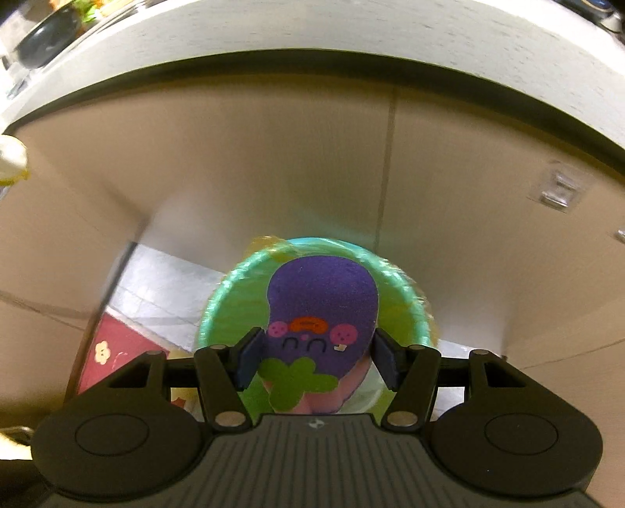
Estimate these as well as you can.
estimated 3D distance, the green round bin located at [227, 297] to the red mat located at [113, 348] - 0.813 metres
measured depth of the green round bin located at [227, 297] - 0.387 metres
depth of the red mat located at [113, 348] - 0.845 metres
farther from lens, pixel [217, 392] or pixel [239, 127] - Pixel [239, 127]
